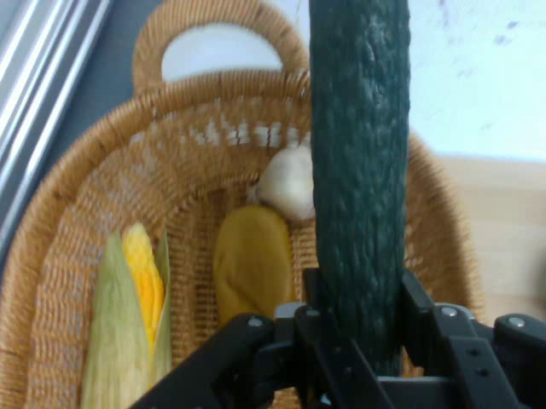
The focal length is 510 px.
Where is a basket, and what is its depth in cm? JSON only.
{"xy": [173, 159], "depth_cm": 35.5}
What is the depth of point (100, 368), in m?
0.294
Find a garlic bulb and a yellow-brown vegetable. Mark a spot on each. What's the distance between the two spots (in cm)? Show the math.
Garlic bulb: pixel (283, 187), depth: about 31.2 cm
Yellow-brown vegetable: pixel (252, 260), depth: about 29.3 cm
Gap in the image plane: about 4.6 cm
Depth gap = 31.2 - 29.3 = 1.9 cm
Total distance = sqrt(gap in the image plane^2 + depth gap^2) = sqrt(4.6^2 + 1.9^2) = 5.0 cm
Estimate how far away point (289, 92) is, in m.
0.317
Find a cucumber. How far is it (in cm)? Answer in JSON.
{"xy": [359, 36], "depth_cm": 13.8}
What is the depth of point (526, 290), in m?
0.329
